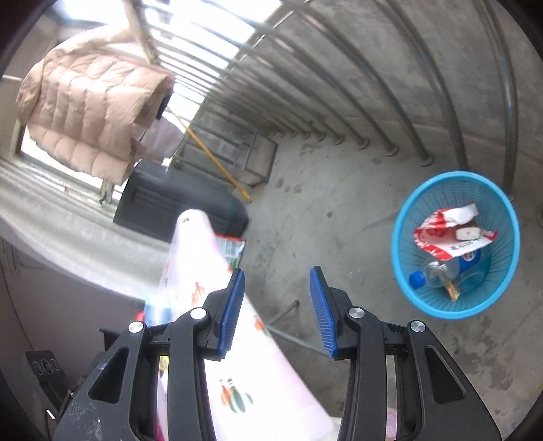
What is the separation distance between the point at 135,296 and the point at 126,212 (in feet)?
1.51

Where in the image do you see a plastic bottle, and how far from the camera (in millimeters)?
(441, 270), 261 millimeters

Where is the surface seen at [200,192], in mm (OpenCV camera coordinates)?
(-427, -186, 1114)

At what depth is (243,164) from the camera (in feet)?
4.38

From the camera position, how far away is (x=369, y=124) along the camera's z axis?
1.807ft

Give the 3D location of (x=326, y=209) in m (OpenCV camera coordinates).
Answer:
(0.199, -0.064, 0.809)

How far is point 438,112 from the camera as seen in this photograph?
0.41 meters

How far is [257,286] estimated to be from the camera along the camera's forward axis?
3.312ft

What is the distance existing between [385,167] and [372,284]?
15.48 inches

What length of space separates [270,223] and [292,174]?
0.29 metres

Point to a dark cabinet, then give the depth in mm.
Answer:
[176, 199], 1047 mm

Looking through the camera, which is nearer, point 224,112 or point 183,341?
point 183,341

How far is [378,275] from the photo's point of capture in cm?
54.0

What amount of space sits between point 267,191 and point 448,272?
3.598 feet

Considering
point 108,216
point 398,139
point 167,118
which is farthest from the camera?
point 167,118

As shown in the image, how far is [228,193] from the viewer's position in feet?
4.49

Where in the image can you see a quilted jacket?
[88,115]

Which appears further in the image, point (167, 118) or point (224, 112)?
point (224, 112)

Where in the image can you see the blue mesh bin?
(454, 244)

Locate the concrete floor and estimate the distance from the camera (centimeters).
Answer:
(339,210), 75.1 centimeters

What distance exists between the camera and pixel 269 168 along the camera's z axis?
129.6 centimetres

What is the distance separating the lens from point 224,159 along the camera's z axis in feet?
5.19
